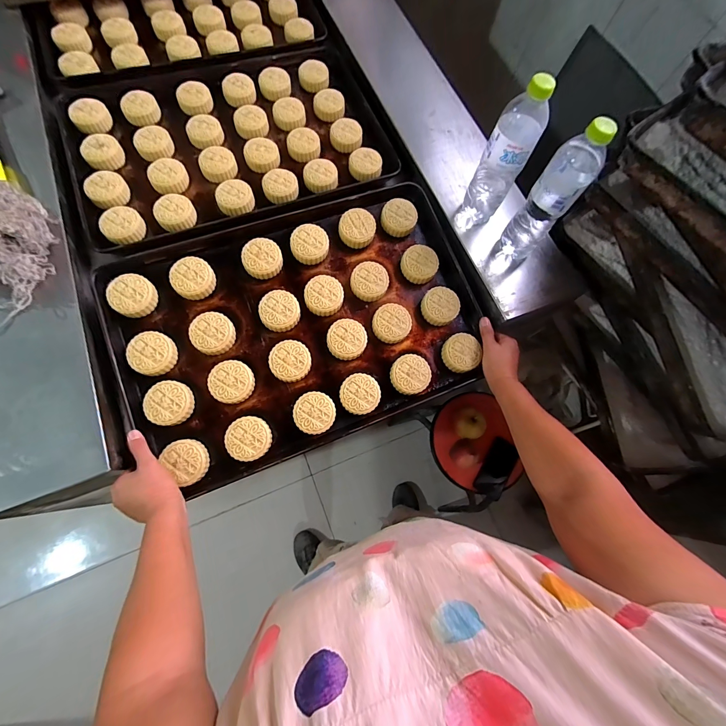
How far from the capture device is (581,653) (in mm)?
194

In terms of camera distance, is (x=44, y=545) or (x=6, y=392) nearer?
(x=6, y=392)

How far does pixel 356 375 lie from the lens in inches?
21.73

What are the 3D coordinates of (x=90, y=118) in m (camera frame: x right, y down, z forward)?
(-0.530, -0.475, 0.645)

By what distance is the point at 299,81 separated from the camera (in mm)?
745

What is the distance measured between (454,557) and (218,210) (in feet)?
2.20

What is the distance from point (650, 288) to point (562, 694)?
0.65 m

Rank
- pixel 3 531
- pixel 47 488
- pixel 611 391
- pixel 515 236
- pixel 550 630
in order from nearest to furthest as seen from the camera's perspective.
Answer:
pixel 550 630 < pixel 47 488 < pixel 515 236 < pixel 611 391 < pixel 3 531

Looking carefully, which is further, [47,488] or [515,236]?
[515,236]

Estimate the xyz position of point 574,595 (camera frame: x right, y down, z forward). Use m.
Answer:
(0.145, 0.159, 0.228)

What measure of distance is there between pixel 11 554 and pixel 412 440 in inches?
57.82

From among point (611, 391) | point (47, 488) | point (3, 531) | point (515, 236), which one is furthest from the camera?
point (3, 531)

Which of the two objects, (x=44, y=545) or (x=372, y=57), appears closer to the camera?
(x=372, y=57)

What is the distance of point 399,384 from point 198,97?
2.393ft

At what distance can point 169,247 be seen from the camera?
1.838ft

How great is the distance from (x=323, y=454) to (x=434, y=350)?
2.858 feet

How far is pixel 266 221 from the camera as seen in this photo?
0.58m

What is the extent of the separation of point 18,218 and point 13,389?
0.880 feet

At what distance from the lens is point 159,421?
499 mm

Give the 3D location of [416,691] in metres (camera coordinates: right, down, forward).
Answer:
(0.033, 0.204, 0.207)

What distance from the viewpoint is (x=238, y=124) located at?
683 mm

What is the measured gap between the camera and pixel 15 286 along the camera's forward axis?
0.51 metres

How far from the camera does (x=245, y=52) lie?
2.498ft
